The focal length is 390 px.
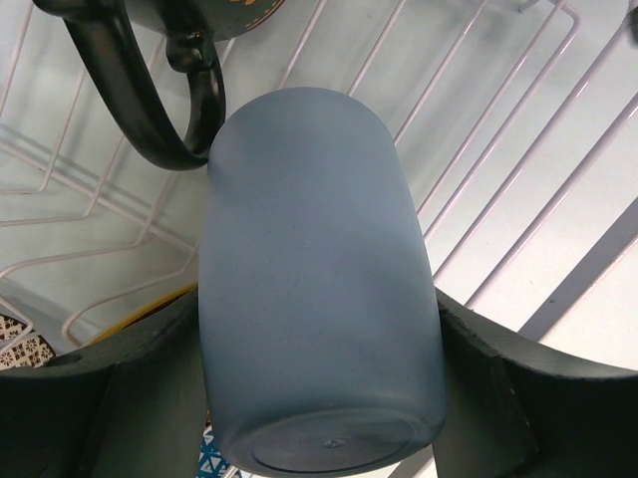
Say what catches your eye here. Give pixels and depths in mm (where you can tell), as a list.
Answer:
- beige patterned bowl [20,351]: 260 mm
- blue mosaic bowl [211,457]
- small light-blue cup [310,280]: 86 mm
- dish rack [518,130]: 201 mm

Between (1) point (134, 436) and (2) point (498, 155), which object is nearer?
(1) point (134, 436)

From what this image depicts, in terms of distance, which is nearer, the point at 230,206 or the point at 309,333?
the point at 309,333

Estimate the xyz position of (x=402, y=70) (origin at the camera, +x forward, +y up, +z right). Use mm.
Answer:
(194, 83, 41)

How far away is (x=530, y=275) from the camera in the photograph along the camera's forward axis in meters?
0.225

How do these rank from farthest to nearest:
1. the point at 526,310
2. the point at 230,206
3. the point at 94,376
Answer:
the point at 526,310 → the point at 230,206 → the point at 94,376

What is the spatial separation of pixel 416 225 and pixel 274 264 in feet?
0.151

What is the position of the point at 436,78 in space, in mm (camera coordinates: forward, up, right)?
(194, 79, 58)

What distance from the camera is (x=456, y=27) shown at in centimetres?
18.8

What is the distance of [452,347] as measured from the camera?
0.322 feet

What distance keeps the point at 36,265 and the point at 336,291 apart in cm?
23.7

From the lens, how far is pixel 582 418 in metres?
0.052

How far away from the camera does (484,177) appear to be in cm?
20.9

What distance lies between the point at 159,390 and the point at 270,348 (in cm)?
3.3

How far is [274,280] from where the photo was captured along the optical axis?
8.7 cm

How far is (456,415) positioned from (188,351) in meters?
0.073

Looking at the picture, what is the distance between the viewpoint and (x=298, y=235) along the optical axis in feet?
0.299

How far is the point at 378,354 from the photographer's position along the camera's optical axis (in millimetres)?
80
